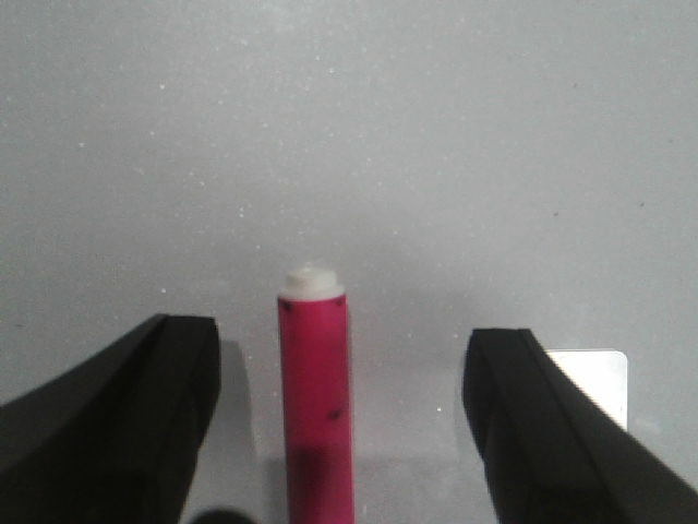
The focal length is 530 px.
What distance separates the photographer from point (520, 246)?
0.444 feet

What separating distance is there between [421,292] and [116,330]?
3.00 inches

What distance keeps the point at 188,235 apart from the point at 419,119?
0.064 meters

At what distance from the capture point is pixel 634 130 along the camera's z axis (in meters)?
0.135

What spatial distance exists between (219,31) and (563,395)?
0.109 m

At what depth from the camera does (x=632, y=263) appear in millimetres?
137

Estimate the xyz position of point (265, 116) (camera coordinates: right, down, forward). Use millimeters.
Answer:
(-21, -30, 131)

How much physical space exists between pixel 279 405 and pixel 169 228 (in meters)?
0.052

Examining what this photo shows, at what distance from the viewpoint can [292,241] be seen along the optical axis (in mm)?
133

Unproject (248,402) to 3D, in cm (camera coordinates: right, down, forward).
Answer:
(-2.6, 4.1, 13.4)

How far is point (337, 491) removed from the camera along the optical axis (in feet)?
0.407

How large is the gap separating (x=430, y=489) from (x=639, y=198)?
91 mm

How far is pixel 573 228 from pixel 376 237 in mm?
50

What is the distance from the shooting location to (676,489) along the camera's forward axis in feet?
0.218

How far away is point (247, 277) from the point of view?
13.3cm

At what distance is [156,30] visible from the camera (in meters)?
0.130

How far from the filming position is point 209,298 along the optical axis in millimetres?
133

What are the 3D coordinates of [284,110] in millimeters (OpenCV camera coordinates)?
(-16, -31, 131)
